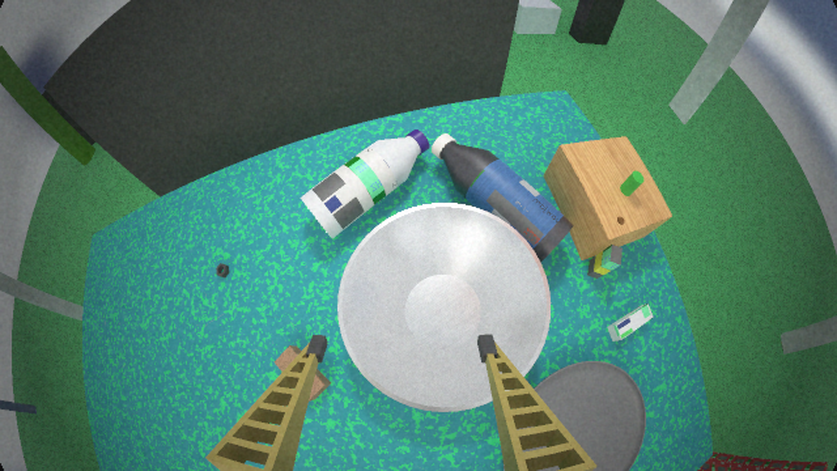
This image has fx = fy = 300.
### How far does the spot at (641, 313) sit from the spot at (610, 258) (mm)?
89 mm

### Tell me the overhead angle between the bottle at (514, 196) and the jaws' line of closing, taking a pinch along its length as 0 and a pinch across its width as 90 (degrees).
50 deg

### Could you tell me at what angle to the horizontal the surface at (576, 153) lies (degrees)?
0 deg

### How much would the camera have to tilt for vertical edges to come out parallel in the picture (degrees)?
67 deg

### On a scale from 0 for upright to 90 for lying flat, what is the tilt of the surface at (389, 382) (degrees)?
37 deg

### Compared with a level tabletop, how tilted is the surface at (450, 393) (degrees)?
52 deg

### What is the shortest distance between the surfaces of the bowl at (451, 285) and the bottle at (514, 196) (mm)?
18 mm

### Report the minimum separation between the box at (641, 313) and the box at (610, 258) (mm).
57 mm

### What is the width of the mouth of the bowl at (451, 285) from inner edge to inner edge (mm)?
177 mm

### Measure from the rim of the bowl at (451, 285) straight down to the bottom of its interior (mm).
58 mm

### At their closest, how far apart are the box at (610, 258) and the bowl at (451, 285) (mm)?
83 mm

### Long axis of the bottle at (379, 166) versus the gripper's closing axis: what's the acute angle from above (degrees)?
41 deg

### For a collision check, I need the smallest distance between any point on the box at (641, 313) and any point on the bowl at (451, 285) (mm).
109 mm

